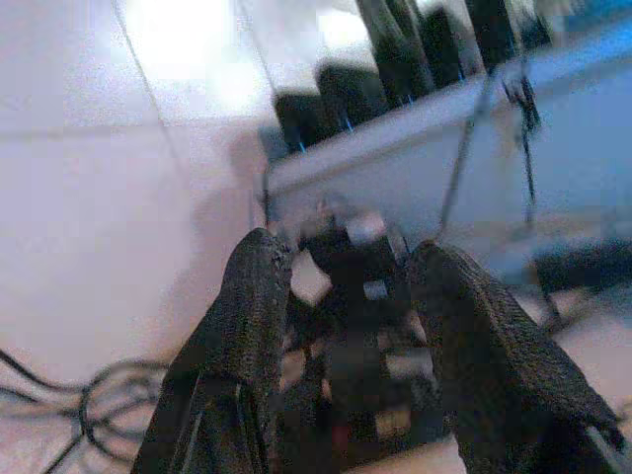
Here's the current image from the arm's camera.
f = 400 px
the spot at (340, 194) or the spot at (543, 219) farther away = spot at (340, 194)
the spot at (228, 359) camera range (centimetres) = 6.2
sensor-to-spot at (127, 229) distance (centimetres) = 46.3
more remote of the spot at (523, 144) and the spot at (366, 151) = spot at (366, 151)
